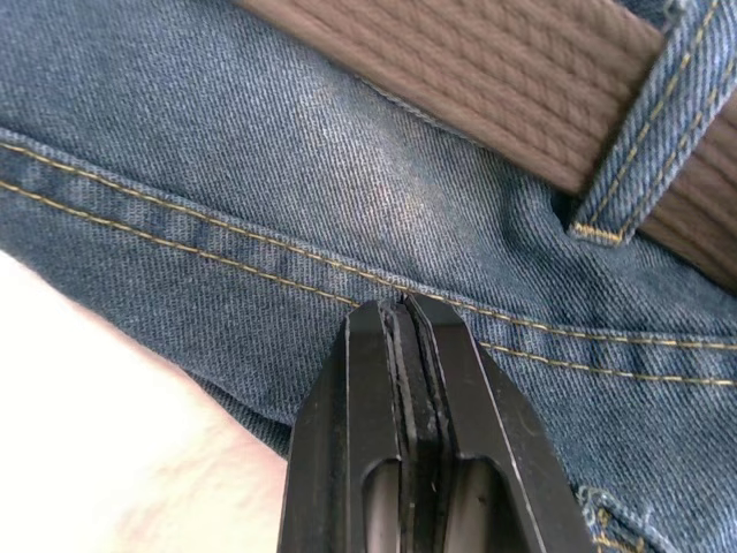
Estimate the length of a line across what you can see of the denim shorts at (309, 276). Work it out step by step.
True span ~ 14.6 cm
Edges: (43, 276), (703, 276)
Span in the image = 703 - 43 = 660 px
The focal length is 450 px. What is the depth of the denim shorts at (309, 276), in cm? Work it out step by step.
Distance from the camera = focal length * true span / span in the image = 450 * 14.6 / 660 = 10.0 cm
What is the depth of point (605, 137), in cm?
9.0
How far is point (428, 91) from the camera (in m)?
0.095
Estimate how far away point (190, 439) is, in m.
0.104
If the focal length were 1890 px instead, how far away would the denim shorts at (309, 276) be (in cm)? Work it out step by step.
Distance from the camera = focal length * true span / span in the image = 1890 * 14.6 / 660 = 41.8 cm
